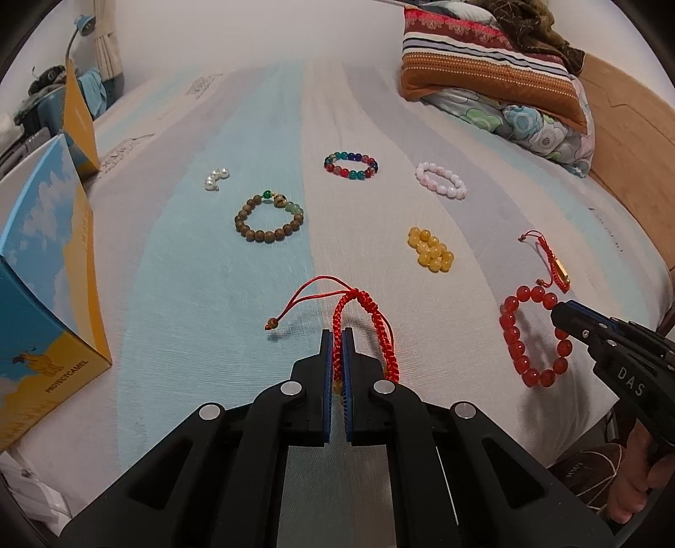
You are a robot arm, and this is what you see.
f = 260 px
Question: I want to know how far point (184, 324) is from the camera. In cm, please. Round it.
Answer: Approximately 15 centimetres.

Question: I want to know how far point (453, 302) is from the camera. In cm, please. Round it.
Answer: Approximately 19 centimetres.

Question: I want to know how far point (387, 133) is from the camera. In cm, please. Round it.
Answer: Approximately 42 centimetres.

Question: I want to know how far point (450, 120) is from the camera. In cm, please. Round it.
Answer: Approximately 61 centimetres.

